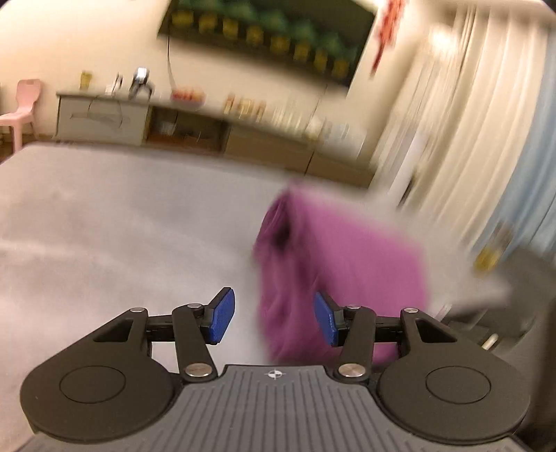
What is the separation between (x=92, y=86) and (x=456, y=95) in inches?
104.81

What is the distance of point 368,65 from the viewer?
1688 mm

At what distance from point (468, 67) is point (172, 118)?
2310mm

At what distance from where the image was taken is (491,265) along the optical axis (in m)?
0.528

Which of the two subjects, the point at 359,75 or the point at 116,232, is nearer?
the point at 116,232

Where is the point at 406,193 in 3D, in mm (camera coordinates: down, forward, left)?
(-354, 1995, -1093)

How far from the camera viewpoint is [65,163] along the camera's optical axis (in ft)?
1.021

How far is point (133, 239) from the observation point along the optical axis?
0.805 feet

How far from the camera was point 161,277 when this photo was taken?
0.220 m

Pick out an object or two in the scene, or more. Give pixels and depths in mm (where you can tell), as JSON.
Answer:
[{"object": "low sideboard", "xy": [104, 118], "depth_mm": 1091}, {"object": "purple garment", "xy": [348, 254]}]

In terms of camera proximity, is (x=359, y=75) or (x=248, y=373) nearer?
(x=248, y=373)

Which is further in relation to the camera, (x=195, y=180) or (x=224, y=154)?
(x=224, y=154)

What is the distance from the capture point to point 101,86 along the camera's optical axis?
1130 millimetres

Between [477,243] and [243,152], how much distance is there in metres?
1.786

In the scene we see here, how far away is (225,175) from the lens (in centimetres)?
49.7

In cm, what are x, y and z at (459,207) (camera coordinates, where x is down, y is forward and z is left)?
(-21.1, 162.7, -139.7)

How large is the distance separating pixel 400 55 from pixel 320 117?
3.296 feet

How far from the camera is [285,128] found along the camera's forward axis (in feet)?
5.445
